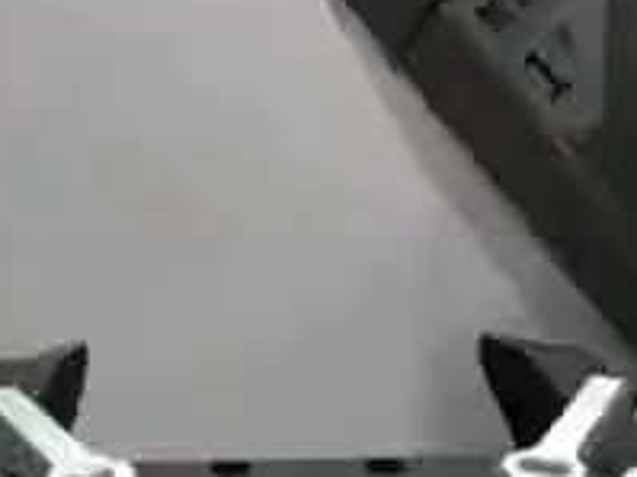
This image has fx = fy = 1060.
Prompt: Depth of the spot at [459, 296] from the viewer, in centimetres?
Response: 141.1 centimetres.

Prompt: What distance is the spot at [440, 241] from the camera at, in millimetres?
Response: 1429 millimetres.

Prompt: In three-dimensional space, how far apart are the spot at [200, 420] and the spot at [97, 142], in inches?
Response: 17.3 inches.

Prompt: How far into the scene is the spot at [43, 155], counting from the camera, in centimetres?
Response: 159.4 centimetres.

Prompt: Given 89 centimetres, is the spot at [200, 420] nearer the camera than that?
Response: No.

